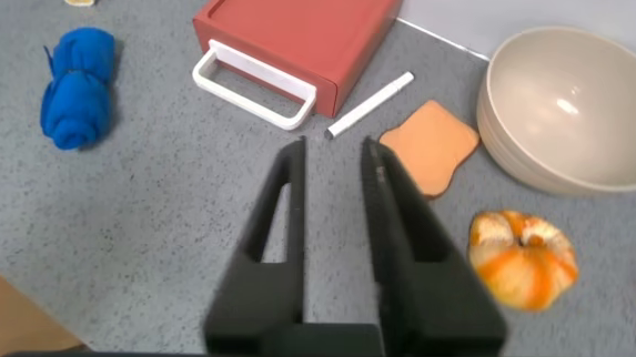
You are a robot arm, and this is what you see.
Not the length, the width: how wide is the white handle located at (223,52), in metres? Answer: 0.060 metres
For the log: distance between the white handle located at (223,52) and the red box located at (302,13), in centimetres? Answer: 10.8 centimetres
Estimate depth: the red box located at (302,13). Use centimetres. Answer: 44.0 centimetres
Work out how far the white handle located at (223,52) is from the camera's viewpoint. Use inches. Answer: 17.4 inches
